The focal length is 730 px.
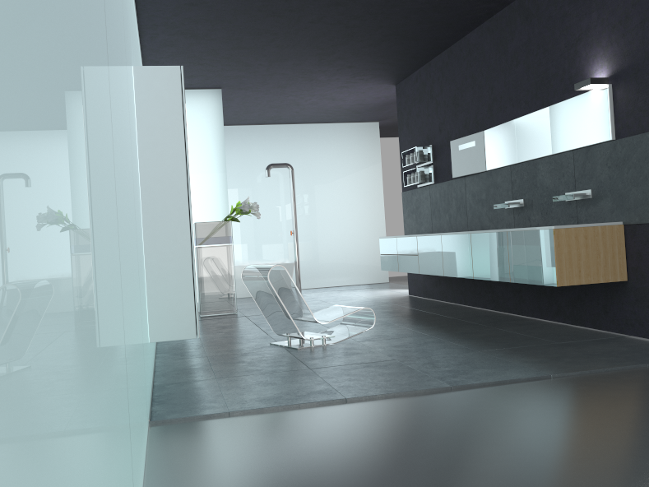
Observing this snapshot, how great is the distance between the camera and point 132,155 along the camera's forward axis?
4563mm

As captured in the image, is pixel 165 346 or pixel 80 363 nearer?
pixel 80 363

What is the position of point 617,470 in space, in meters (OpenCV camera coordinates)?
(1.30, 1.01, 3.24)

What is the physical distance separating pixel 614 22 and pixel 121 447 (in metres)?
6.22

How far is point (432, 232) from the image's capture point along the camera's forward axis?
38.4ft

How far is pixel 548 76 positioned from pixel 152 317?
5.01 m

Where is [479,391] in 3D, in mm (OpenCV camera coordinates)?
(1068, 1018, 5030)

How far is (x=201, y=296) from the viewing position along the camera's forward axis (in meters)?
11.5

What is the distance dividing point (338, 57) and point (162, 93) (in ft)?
17.7

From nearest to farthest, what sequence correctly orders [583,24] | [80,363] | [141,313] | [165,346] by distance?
1. [80,363]
2. [141,313]
3. [583,24]
4. [165,346]

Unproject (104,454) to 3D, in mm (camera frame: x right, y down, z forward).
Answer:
(-508, 487, 1701)

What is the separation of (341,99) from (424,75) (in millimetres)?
2691

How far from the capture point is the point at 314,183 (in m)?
16.7

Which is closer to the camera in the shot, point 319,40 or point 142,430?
point 142,430

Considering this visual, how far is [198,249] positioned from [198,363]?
188 inches

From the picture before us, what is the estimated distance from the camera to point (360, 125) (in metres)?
16.9

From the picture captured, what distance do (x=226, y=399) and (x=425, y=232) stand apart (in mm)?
7298

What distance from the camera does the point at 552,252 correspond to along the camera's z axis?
6693 millimetres

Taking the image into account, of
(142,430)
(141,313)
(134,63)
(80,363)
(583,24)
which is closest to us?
(80,363)

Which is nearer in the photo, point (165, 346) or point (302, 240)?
point (165, 346)

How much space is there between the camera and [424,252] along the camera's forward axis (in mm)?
10046

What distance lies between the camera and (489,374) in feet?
18.0

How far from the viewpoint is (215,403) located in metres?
5.11
